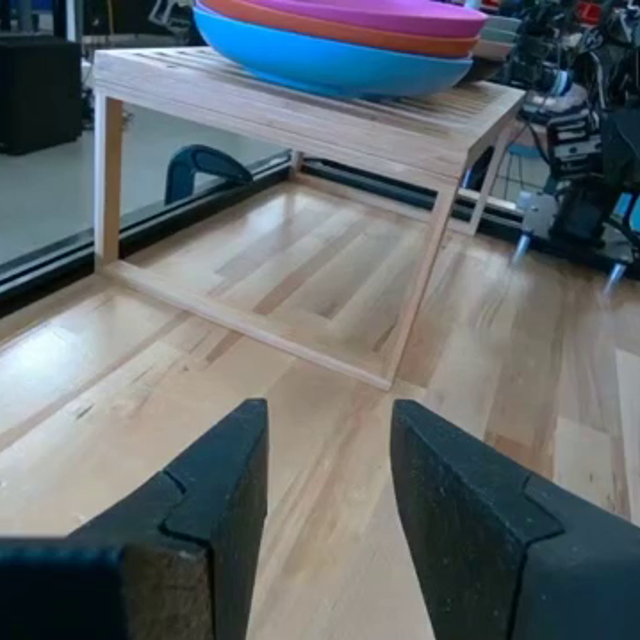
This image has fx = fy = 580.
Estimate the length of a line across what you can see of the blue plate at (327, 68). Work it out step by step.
Actual size ≈ 15.8 cm
Edges: (205, 38), (446, 87)
Apparent size = sqrt((446 - 205)^2 + (87 - 38)^2) = 246 px
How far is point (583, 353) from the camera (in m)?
0.491
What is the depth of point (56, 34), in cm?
337.8
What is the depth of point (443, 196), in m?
0.326
